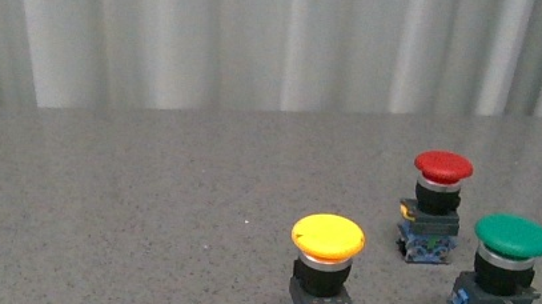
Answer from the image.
Operator: Would the claim 'the red button at column 442, row 167 sits to the left of the yellow cap at column 326, row 238 from the camera's view' be a mistake?
Robot: yes
Operator: An instruction says 'move ___ from the red button at column 442, row 167 to reach the yellow cap at column 326, row 238' in the camera's view. Which word would make it wrong, left or right?
Robot: right
Operator: If the image is read out row by row starting from the top, is the red button at column 442, row 167 reached after the yellow cap at column 326, row 238?
Robot: no
Operator: If each object's y is its pixel distance from the top edge of the image, which is nearer zero, the green button at column 516, row 238 or the red button at column 442, row 167?
Robot: the red button
